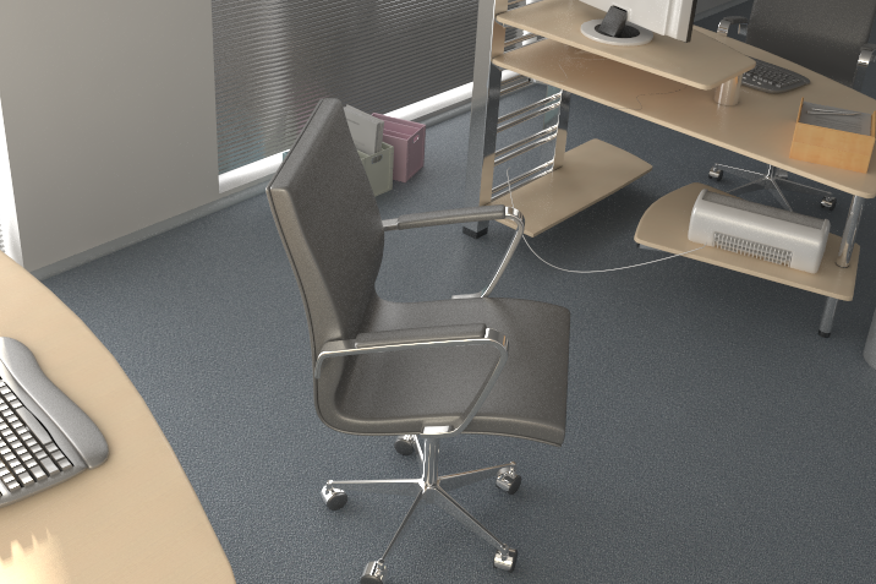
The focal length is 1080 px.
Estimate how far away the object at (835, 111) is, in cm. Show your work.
Edges: (806, 110), (862, 113)
Real size ≈ 17.5 cm
Apparent size = sqrt((862 - 806)^2 + (113 - 110)^2) = 56 px
Distance = focal length * real size / apparent size = 1080 * 17.5 / 56 = 337.5 cm
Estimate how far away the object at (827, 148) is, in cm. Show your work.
Edges: (793, 136), (872, 152)
Real size ≈ 24.8 cm
Apparent size = sqrt((872 - 793)^2 + (152 - 136)^2) = 81 px
Distance = focal length * real size / apparent size = 1080 * 24.8 / 81 = 330.7 cm
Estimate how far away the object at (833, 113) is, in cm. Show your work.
Edges: (806, 111), (854, 113)
Real size ≈ 14.9 cm
Apparent size = sqrt((854 - 806)^2 + (113 - 111)^2) = 48 px
Distance = focal length * real size / apparent size = 1080 * 14.9 / 48 = 335.2 cm
